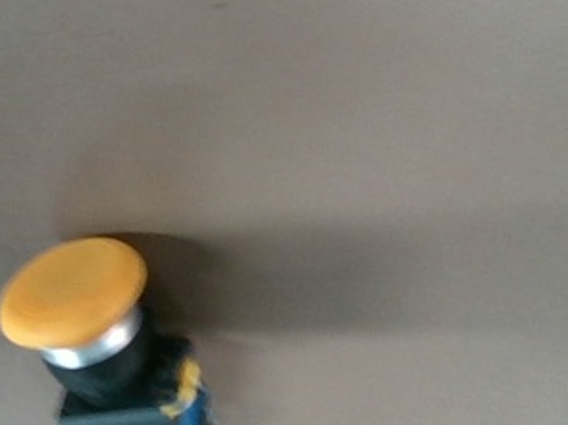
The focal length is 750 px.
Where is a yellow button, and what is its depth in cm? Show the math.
Location: (79, 285)
Opposite edges: (6, 337), (136, 251)
Apparent span = √((136 − 6)² + (337 − 251)²) = 156 px
Real span ≈ 3.9 cm
Depth = focal length × real span ÷ apparent span = 750 × 3.9 ÷ 156 = 18.8 cm
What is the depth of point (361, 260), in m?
0.195
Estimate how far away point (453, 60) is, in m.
0.165
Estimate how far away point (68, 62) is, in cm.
18.0
